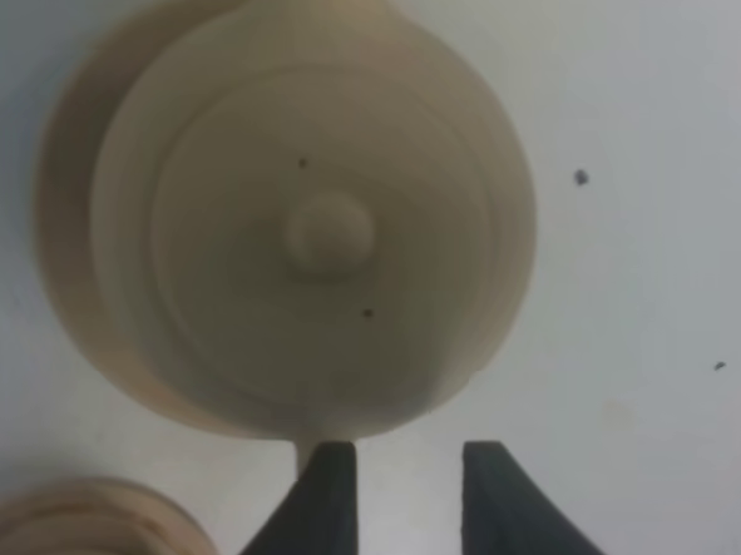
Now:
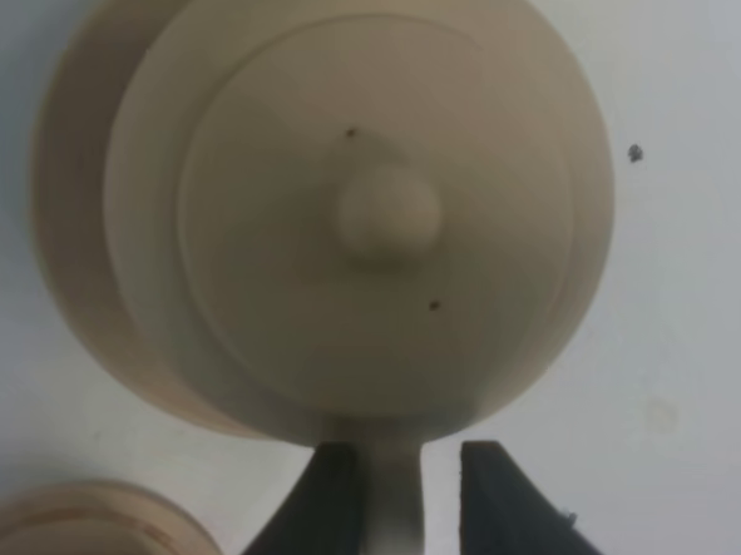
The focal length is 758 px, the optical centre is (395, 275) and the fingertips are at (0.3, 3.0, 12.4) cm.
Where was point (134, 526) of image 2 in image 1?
[133, 520]
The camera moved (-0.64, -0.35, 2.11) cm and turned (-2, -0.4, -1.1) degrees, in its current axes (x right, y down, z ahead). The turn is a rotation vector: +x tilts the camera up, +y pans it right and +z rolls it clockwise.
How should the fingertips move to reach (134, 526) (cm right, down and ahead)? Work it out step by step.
In image 1: (133, 520)
Lens distortion: small
Without the rotation = (133, 520) rotated by (2, 0.4, 1.1) degrees = (137, 486)
Shift in y = 486 − 526 = -40 px
Pixels from centre = 486 − 275 = 211 px
Depth = (focal length × move down − pixels from centre × move ahead) ÷ shift = (758 × (-0.35) − 211 × 2.11) ÷ (-40) = (-265.3 − 445.21) ÷ (-40) = -710.51 ÷ (-40) = 17.8 cm
Right of the camera ≈ -6.0 cm
Down from the camera ≈ 5.8 cm
Offset = (right, down, depth) − fingertips = (-6.0, 5.8, 17.8) − (0.3, 3.0, 12.4) = (-6.3, 2.8, 5.4) cm
Would closing now pinch that exact spot? no
